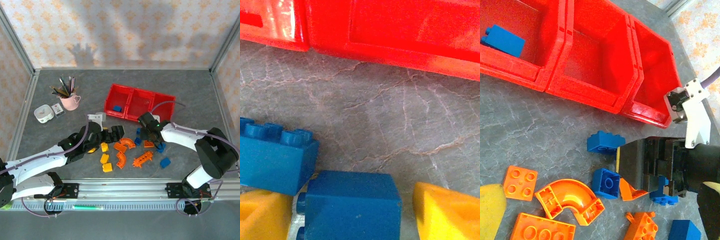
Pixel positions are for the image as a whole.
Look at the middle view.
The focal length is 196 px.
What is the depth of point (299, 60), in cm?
10.6
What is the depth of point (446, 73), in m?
0.076
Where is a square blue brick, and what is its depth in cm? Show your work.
Pixel: (348, 205)
Opposite edges: (301, 205), (402, 205)
Span in pixels = 402 - 301 = 101 px
Physical span: about 4.0 cm
Distance from the camera = focal length * physical span / span in pixels = 196 * 4.0 / 101 = 7.8 cm
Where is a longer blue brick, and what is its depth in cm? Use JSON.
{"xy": [251, 155], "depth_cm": 7.7}
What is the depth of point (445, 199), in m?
0.073
